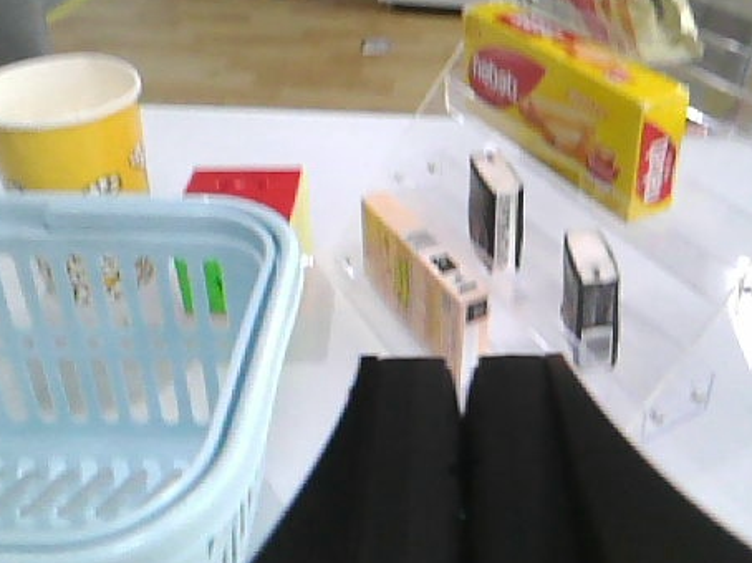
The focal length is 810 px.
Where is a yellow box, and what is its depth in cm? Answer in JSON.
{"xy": [587, 108], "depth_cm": 51.2}
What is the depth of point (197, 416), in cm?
51.5
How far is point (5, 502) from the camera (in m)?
0.494
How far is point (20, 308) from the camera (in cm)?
48.2
